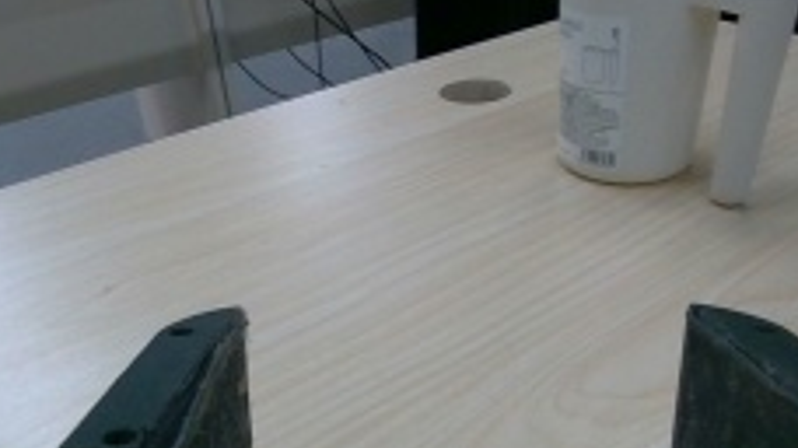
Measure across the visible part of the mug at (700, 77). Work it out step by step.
Real size ≈ 9.8 cm
Edge pixels: (560, 50), (776, 93)
Apparent size = √((776 - 560)² + (93 - 50)²) = 220 px
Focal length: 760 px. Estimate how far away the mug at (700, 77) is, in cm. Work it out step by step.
Distance = focal length · real size / apparent size = 760 · 9.8 / 220 = 33.9 cm
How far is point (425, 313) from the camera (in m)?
0.30
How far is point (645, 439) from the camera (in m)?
0.23
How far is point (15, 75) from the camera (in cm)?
127.5
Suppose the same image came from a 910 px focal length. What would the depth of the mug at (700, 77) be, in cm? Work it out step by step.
Distance = focal length · real size / apparent size = 910 · 9.8 / 220 = 40.5 cm
